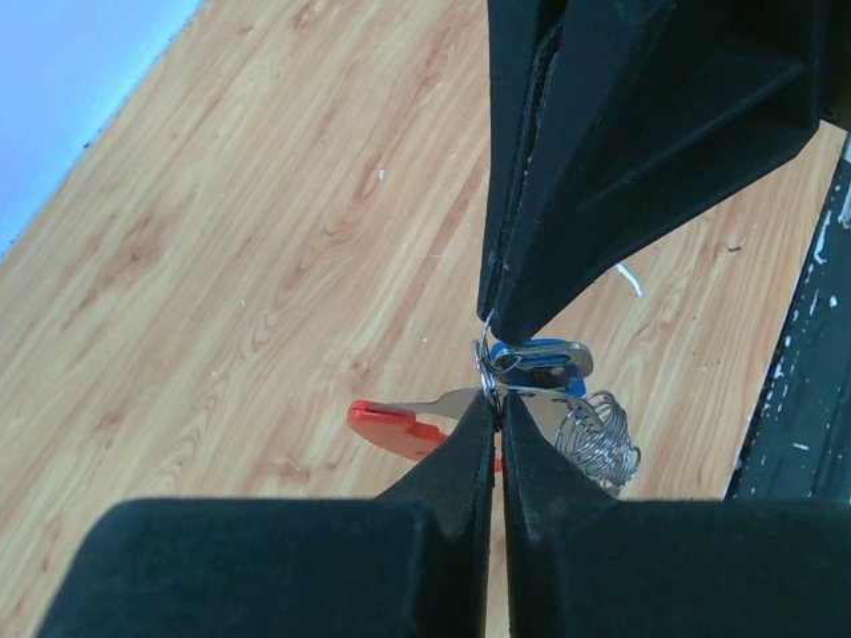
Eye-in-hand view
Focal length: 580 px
### How wide does the hand have to open to take the blue-tagged key? Reply in plain English.
From the image, the width of the blue-tagged key is estimated at 13 millimetres.

